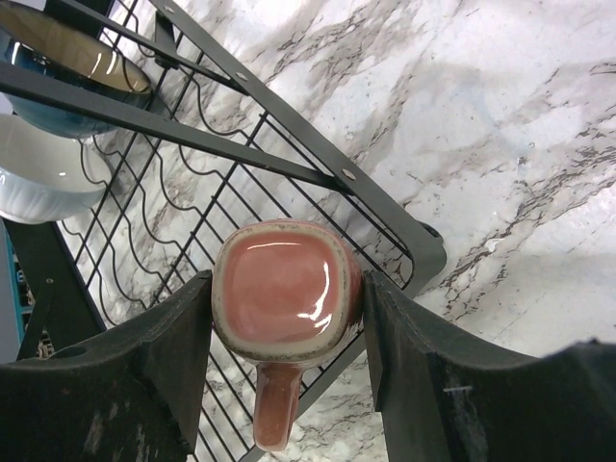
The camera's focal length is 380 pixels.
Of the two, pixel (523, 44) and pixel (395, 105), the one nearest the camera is pixel (523, 44).
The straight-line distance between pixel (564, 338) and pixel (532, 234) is 5 centimetres.
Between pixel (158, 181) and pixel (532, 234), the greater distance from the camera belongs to pixel (158, 181).
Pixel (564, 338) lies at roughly 18 centimetres from the camera.
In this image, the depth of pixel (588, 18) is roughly 18 centimetres.
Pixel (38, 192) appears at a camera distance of 29 centimetres.
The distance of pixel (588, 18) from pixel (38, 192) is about 37 centimetres.
